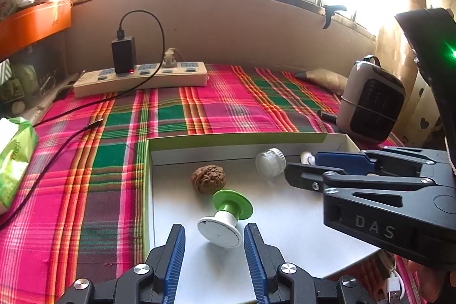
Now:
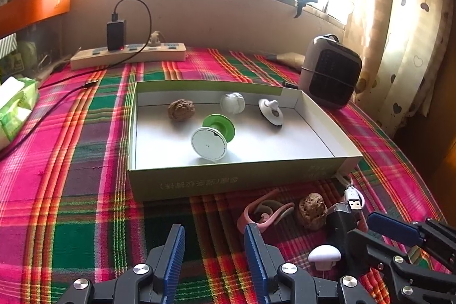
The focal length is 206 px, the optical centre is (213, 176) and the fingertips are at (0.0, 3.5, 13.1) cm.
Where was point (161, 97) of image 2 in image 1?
[182, 155]
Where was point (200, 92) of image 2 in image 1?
[231, 147]
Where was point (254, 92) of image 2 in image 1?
[295, 141]
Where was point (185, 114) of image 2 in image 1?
[214, 189]
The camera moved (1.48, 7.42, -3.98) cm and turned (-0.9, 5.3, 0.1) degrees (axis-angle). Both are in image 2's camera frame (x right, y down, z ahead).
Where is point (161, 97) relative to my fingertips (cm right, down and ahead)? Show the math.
Match in image 1: (182, 155)
Lens distortion: too large to triangulate
Estimated depth ~ 23.6 cm
Right of the camera ~ -6.4 cm
Down from the camera ~ -9.9 cm
Offset = (right, down, depth) - fingertips = (-6.4, -9.9, 23.6) - (0.0, 3.5, 13.1) = (-6.4, -13.4, 10.5) cm
If I closed now, would that point be between the fingertips? no
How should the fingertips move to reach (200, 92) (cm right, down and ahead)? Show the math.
Match in image 1: (231, 147)
Lens distortion: too large to triangulate
Estimated depth ~ 24.6 cm
Right of the camera ~ -1.6 cm
Down from the camera ~ -10.7 cm
Offset = (right, down, depth) - fingertips = (-1.6, -10.7, 24.6) - (0.0, 3.5, 13.1) = (-1.6, -14.2, 11.5) cm
If I closed now, would that point be between the fingertips? no
